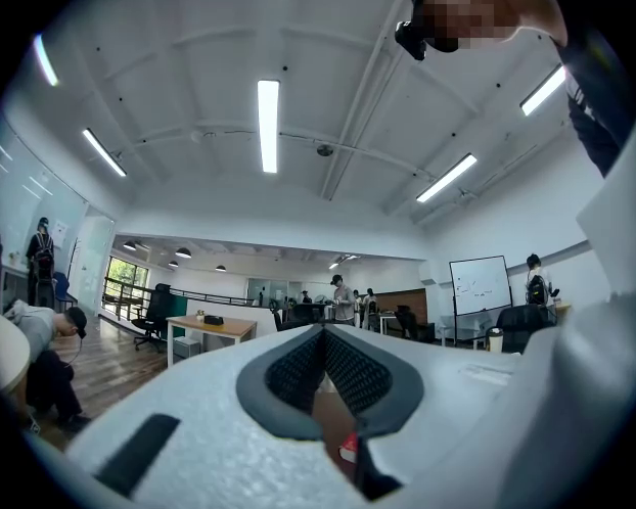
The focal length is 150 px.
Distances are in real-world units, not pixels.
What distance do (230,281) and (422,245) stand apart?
681.5 centimetres

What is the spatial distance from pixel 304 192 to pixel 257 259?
352.3cm

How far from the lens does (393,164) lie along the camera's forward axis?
7.837 feet

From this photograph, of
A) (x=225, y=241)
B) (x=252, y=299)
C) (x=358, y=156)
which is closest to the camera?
(x=358, y=156)

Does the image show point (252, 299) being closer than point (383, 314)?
No

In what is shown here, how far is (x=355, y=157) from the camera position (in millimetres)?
2242

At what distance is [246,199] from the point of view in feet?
9.85

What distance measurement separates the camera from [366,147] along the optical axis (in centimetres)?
203.5

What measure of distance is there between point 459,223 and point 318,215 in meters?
3.26

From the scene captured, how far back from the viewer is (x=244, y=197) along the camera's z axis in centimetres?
300.5

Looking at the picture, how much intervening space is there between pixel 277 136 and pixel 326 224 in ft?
6.58

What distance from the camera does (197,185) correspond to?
2843 mm

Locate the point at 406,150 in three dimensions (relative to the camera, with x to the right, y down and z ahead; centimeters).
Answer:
(149.9, -175.7, 208.6)

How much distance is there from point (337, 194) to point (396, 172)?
1322 millimetres

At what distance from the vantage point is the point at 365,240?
328.1 cm

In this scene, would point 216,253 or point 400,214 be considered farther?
point 216,253

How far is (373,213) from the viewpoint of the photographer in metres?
3.54

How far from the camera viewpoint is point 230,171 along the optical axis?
9.453 ft

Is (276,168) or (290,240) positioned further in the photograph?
(290,240)

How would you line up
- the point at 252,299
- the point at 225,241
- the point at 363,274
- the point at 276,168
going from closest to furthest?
the point at 276,168 → the point at 225,241 → the point at 252,299 → the point at 363,274

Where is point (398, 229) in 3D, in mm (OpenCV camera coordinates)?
(2008, -624, 3560)

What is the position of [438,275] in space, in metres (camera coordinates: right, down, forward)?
(3.006, 0.536, 3.260)

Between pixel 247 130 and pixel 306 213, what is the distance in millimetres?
1911
